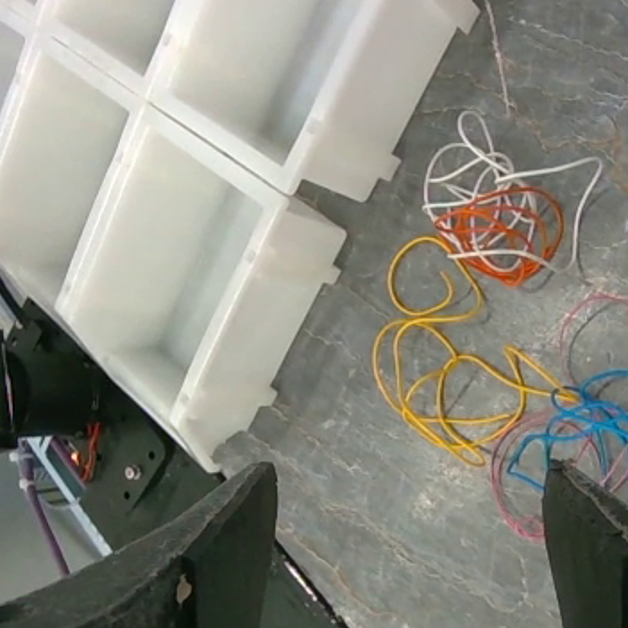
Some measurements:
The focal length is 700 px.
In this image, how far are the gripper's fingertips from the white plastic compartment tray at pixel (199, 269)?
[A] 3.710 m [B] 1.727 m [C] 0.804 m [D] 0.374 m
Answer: [D]
